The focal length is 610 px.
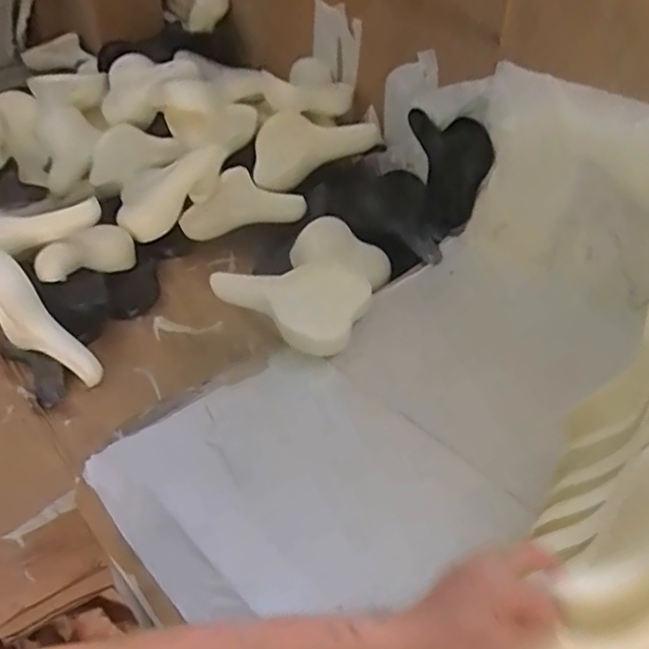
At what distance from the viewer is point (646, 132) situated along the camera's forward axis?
85.6 centimetres

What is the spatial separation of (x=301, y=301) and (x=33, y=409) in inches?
18.88

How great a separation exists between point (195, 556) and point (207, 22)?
1.493 metres

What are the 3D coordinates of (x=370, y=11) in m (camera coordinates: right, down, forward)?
(0.093, -0.598, 1.313)

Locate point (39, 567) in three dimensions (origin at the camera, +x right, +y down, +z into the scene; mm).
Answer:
(-402, 345, 827)

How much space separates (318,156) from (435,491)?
82.9 cm

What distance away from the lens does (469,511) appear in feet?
2.388

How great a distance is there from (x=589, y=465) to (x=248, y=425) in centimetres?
44.5

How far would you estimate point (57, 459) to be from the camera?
37.07 inches

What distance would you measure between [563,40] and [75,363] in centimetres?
89.5

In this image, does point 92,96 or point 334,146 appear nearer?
point 334,146

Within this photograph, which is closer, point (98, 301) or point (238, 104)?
point (98, 301)

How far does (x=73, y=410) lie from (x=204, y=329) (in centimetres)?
27.6

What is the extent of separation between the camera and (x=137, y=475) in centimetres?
77.7

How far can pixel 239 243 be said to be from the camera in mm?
1295

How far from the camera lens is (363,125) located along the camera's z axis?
1.331 m

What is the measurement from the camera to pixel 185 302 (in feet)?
3.951

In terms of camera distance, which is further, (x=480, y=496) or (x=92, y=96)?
(x=92, y=96)

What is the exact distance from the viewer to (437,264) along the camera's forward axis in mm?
1098

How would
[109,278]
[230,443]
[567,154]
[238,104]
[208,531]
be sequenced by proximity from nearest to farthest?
[208,531], [230,443], [567,154], [109,278], [238,104]

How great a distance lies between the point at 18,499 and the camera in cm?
88.3

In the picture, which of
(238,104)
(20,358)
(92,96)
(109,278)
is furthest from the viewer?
(92,96)

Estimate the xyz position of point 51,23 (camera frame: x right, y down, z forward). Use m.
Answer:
(-0.853, -0.915, 2.128)
